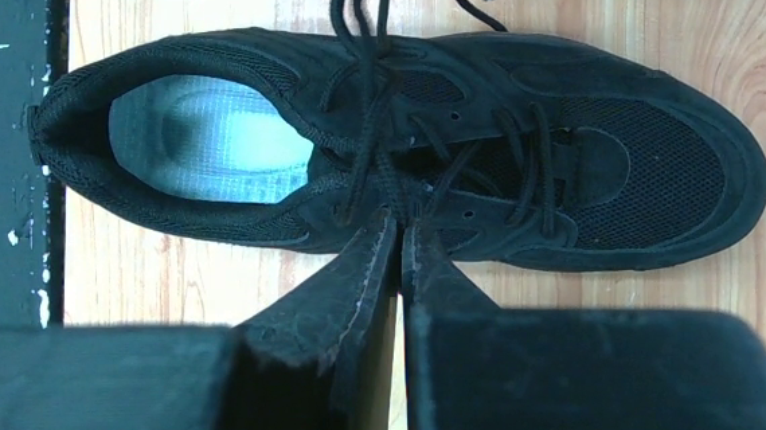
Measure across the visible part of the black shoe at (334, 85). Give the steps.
Actual size ≈ 23.3 cm
Edge pixels: (84, 67), (732, 116)
Size in pixels = sqrt((732 - 84)^2 + (116 - 67)^2) = 650 px
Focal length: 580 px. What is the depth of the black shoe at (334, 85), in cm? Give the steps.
Distance = focal length * actual size / size in pixels = 580 * 23.3 / 650 = 20.8 cm
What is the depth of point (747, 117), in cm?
26.9
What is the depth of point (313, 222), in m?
0.19
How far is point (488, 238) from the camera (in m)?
0.21
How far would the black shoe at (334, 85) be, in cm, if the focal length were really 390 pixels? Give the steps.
Distance = focal length * actual size / size in pixels = 390 * 23.3 / 650 = 14.0 cm
